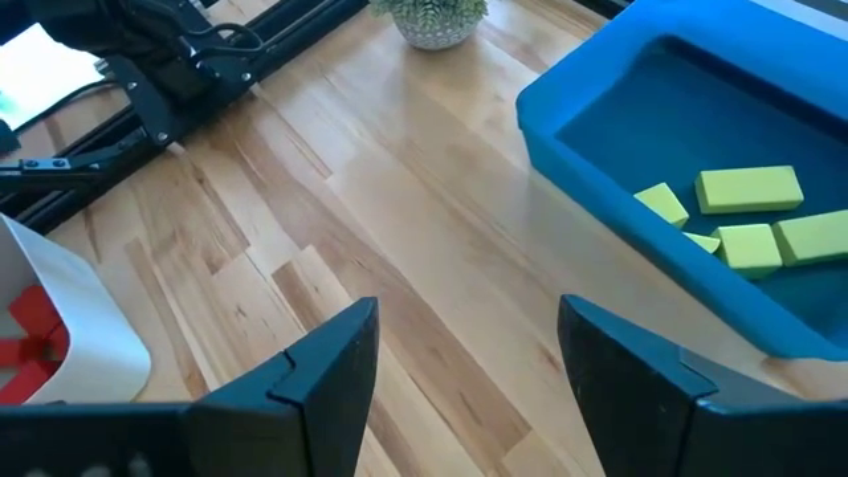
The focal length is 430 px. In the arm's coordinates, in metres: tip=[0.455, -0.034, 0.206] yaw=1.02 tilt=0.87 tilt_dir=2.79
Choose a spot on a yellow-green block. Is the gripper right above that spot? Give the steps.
Yellow-green block: at (751, 190)
Spot straight below the gripper: (521, 408)
Gap right in the picture ≈ 0.176 m
Gap up in the picture ≈ 0.137 m
Picture right, in the arm's axes = (cos(yaw), sin(yaw)) = (cos(1.02), sin(1.02)) = (0.523, 0.852)
Picture up, in the arm's axes = (-sin(yaw), cos(yaw)) = (-0.852, 0.523)
Move = gap right × picture right + gap up × picture up = 0.176 × (0.523, 0.852) + 0.137 × (-0.852, 0.523) = (-0.025, 0.222) m
Goal = tip + move = (0.455, -0.034) + (-0.025, 0.222) = (0.430, 0.188) m
Distance to move = √((-0.025)² + 0.222²) = 0.223 m
Lined up (within 0.02 m)? 0.223 ≥ 0.02, so no
